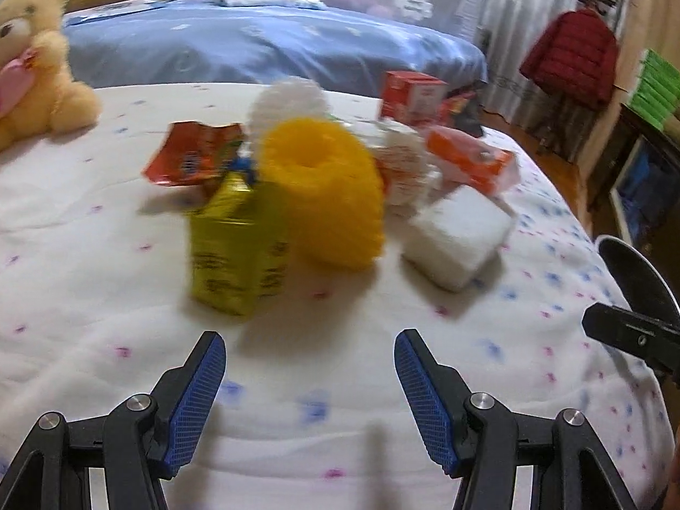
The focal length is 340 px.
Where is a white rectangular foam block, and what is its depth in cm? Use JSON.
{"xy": [459, 235], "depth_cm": 19.3}
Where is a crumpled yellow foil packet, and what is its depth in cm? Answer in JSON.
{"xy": [232, 254], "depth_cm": 14.8}
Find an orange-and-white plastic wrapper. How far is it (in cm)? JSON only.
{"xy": [473, 159], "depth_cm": 27.0}
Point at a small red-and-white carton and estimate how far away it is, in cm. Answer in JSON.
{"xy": [413, 97], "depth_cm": 28.7}
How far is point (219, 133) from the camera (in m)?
0.240
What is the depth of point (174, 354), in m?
0.150
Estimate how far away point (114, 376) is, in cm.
13.5
